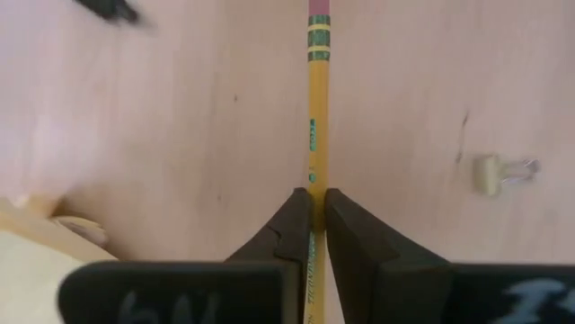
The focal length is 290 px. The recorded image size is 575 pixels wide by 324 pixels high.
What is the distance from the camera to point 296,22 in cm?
12.8

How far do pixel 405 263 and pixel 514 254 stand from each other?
10.3 centimetres

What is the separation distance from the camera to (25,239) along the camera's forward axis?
0.115 meters

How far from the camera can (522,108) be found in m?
0.122

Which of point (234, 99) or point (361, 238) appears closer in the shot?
point (361, 238)

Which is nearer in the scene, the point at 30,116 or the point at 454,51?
the point at 454,51

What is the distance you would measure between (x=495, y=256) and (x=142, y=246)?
0.535 feet

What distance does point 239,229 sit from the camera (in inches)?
5.45

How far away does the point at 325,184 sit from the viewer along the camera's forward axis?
10.4 centimetres

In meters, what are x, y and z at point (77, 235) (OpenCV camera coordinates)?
(-0.095, 0.034, 0.134)

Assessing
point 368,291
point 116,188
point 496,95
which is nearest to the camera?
point 368,291

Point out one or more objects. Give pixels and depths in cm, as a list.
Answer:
- small binder clip (503, 171): 12.4 cm
- yellow wooden pencil (315, 108): 10.2 cm

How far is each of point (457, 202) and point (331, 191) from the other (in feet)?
0.207

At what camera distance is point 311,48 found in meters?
0.100

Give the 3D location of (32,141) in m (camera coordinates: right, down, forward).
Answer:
(-0.126, -0.010, 0.146)

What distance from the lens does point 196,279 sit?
0.035 m

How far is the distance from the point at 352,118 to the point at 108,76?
0.116 metres

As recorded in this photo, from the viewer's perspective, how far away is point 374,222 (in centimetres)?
7.9
